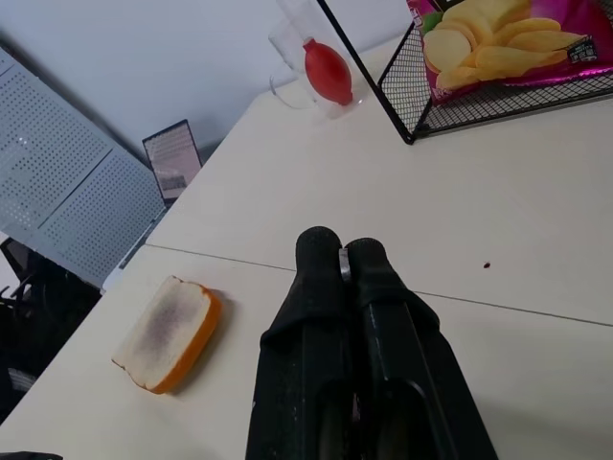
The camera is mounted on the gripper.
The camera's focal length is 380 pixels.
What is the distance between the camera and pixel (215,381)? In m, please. The depth is 0.306 m.
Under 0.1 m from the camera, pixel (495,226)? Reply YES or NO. NO
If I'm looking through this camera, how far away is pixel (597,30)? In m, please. Maybe 0.239 m.
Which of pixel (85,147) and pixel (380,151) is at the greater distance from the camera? Pixel (85,147) is further.
